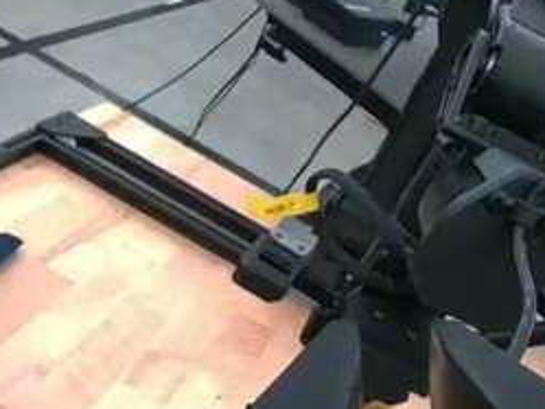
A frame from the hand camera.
Which is nearer to us in this shot, the point at (x=42, y=36) or the table at (x=152, y=326)? Answer in a sentence. -> The table at (x=152, y=326) is closer to the camera.
what is distance between the table at (x=152, y=326) and the point at (x=370, y=51)
Tell me briefly. -> Approximately 709 mm.
Can you tell me which is farther away, the point at (x=206, y=171) or the point at (x=90, y=283)? Tell me briefly. -> The point at (x=206, y=171), I'd say.
As seen in the photo, which lies farther from the camera: the point at (x=370, y=51) or the point at (x=51, y=261)? Answer in a sentence. -> The more distant is the point at (x=370, y=51).
i need the depth for the point at (x=226, y=388)
Tell me briefly. -> 660 mm or so.
i need the depth for the point at (x=38, y=259)
Answer in a sentence. -> The point at (x=38, y=259) sits about 709 mm away.
